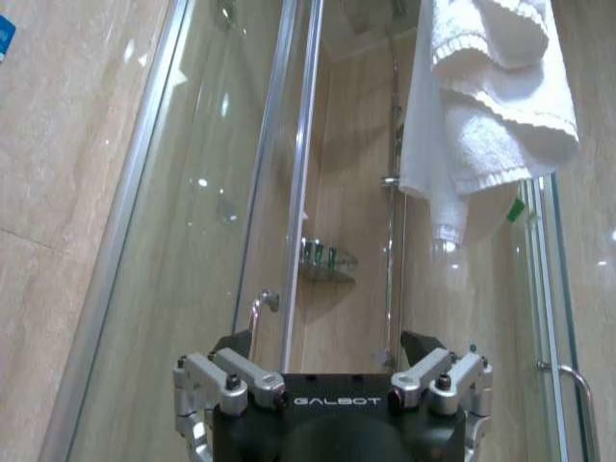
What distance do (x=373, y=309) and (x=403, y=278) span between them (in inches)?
5.75

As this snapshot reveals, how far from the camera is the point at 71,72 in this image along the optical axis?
632mm

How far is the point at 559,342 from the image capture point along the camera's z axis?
23.16 inches

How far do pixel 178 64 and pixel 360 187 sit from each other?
0.849 m

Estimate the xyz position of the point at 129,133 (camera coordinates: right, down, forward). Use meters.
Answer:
(-0.428, -0.173, 0.728)

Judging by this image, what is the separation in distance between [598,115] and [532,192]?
0.646 meters

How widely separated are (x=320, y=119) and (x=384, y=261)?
640 mm

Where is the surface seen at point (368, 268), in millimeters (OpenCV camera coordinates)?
(227, 109, 1291)

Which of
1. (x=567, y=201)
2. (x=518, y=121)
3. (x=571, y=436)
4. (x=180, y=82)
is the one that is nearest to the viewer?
(x=518, y=121)

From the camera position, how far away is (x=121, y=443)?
515 mm

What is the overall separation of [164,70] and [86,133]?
8.79 inches

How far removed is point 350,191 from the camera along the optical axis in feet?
4.733

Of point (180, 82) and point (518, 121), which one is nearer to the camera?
point (518, 121)

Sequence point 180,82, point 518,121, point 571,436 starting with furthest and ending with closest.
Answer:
1. point 180,82
2. point 571,436
3. point 518,121

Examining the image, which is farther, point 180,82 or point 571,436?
point 180,82

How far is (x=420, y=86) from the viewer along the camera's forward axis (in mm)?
575

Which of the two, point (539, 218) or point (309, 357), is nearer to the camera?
point (539, 218)

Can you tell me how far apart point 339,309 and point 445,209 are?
0.888 m

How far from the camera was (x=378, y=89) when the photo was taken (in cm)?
152.5

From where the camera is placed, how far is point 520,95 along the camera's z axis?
0.445 meters

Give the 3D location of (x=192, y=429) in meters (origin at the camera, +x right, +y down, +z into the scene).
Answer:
(-0.055, 0.067, 0.141)

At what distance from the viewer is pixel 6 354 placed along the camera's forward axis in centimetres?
52.9

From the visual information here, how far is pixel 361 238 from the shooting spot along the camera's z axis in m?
1.346
